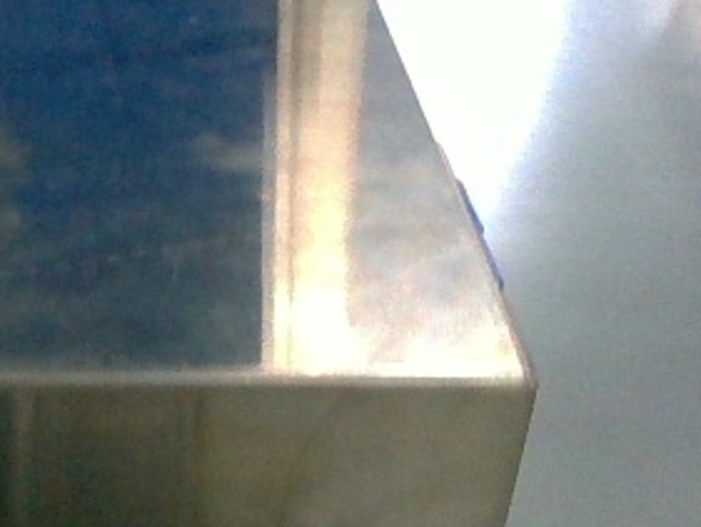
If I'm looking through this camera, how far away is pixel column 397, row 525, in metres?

The estimated depth of pixel column 397, row 525 from the camera is 0.203 metres.

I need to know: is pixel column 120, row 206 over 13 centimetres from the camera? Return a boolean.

True

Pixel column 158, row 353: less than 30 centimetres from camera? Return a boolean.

True

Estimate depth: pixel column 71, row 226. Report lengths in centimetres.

The range from the camera to pixel column 71, row 226 is 23.6 centimetres.

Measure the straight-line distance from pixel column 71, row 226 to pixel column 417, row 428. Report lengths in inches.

Between pixel column 71, row 226 and pixel column 417, row 428, the distance is 4.0 inches.

